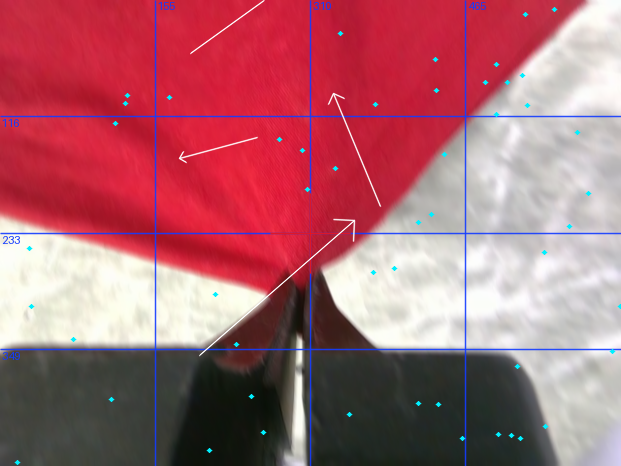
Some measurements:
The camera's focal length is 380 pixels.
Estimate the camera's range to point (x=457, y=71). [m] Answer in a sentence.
It's about 0.173 metres away.
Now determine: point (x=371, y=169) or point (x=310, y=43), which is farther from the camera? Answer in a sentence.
Point (x=371, y=169) is the more distant one.
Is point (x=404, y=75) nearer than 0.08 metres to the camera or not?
Nope.
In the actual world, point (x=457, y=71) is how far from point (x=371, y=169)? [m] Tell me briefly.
About 0.059 metres apart.
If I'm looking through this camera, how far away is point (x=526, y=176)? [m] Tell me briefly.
Close to 0.197 metres.
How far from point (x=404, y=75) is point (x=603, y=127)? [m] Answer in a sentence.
I get 0.102 metres.
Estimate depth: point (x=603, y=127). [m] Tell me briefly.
Approximately 0.183 metres.
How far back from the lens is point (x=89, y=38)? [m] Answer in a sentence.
The depth is 0.173 metres.
